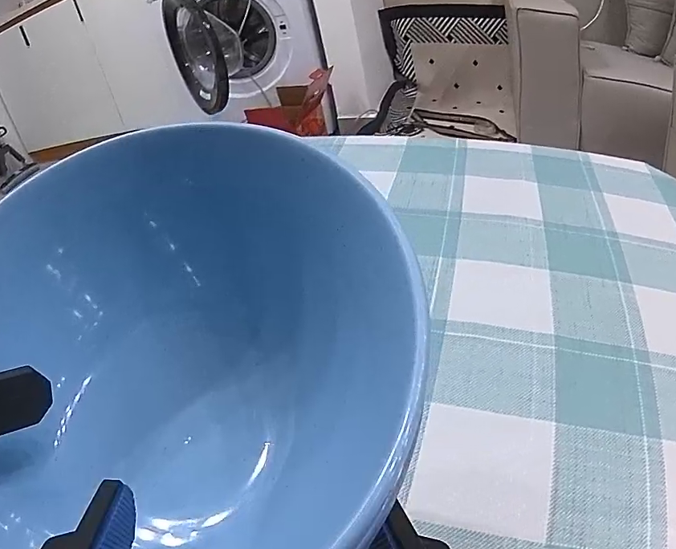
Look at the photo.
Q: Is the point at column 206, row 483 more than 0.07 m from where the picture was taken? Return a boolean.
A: True
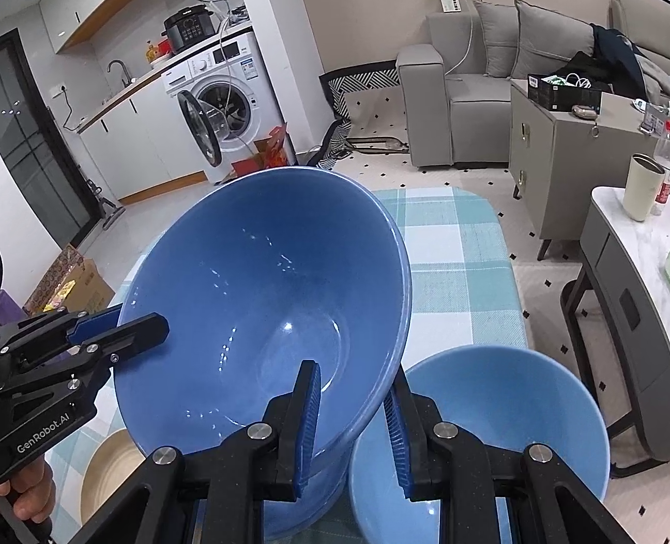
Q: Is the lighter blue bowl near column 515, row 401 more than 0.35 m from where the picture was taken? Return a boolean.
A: False
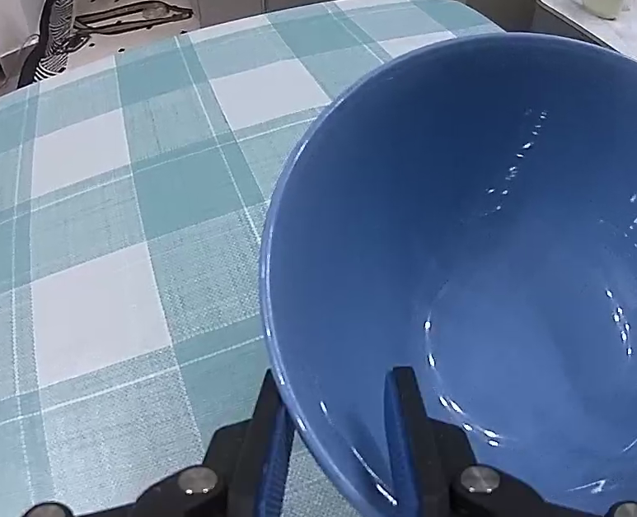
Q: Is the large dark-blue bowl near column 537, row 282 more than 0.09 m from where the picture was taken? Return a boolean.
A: True
